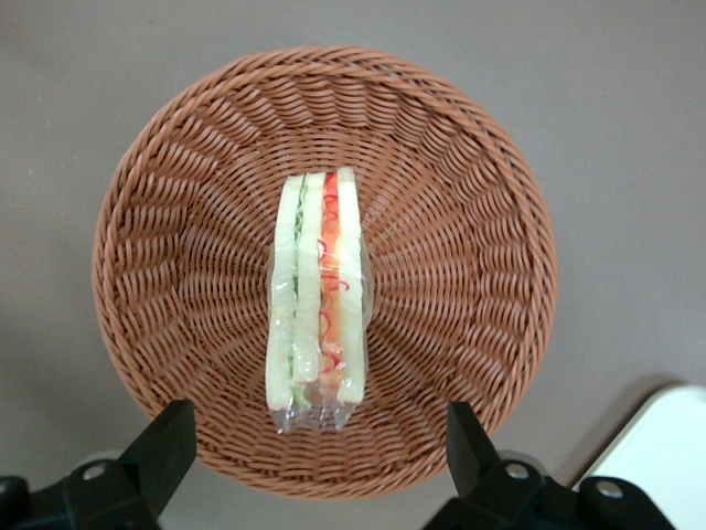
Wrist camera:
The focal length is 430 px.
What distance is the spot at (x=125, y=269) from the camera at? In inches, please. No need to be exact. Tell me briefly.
Somewhere near 11 inches.
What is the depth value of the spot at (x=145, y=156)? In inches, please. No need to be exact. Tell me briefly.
10 inches.
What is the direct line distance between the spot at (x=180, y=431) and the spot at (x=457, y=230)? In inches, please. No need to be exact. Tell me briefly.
My estimate is 9 inches.
